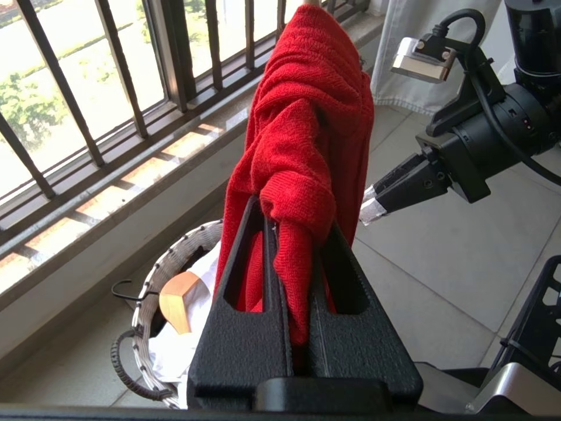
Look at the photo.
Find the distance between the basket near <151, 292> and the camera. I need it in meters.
0.689 m.
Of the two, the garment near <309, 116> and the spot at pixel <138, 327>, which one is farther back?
The spot at pixel <138, 327>.
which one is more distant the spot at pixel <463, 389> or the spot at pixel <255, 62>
The spot at pixel <255, 62>.
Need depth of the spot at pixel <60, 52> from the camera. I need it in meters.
0.671 m.
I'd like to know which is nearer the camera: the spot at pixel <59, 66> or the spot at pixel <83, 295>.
The spot at pixel <59, 66>.
